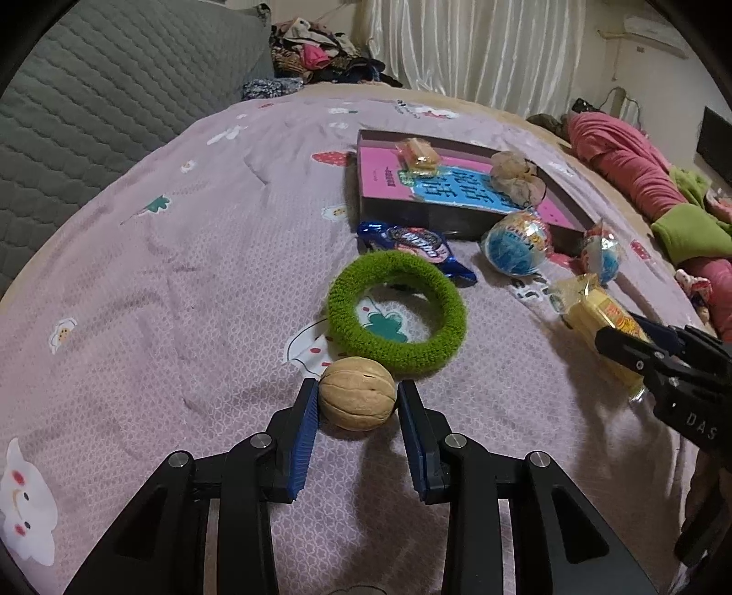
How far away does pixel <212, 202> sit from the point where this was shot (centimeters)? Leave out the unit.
24.4
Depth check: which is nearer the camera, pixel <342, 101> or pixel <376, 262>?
pixel <376, 262>
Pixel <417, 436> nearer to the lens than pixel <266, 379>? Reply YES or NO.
YES
